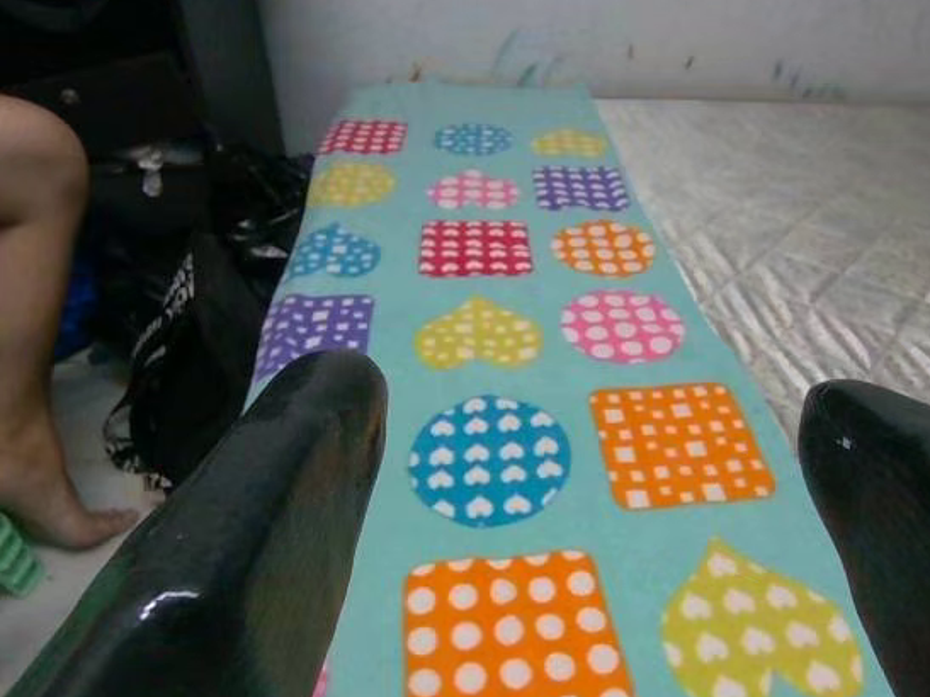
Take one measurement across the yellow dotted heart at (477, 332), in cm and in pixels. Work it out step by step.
Real size ≈ 12.5 cm
Edge pixels: (417, 334), (539, 331)
Apparent size = sqrt((539 - 417)^2 + (334 - 331)^2) = 122 px
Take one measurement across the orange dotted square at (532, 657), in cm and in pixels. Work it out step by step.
Real size ≈ 13.9 cm
Edge pixels: (404, 666), (622, 652)
Apparent size = sqrt((622 - 404)^2 + (666 - 652)^2) = 218 px
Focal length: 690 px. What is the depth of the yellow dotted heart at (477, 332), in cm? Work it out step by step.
Depth = focal length * real size / apparent size = 690 * 12.5 / 122 = 70.7 cm
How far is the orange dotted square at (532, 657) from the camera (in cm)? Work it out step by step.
Depth = focal length * real size / apparent size = 690 * 13.9 / 218 = 44.0 cm
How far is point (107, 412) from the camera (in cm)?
114.3
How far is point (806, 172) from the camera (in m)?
1.107
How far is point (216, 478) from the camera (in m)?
0.066
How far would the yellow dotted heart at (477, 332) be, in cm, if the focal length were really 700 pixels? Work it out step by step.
Depth = focal length * real size / apparent size = 700 * 12.5 / 122 = 71.7 cm
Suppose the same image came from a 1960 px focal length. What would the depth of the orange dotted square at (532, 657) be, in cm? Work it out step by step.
Depth = focal length * real size / apparent size = 1960 * 13.9 / 218 = 125.0 cm
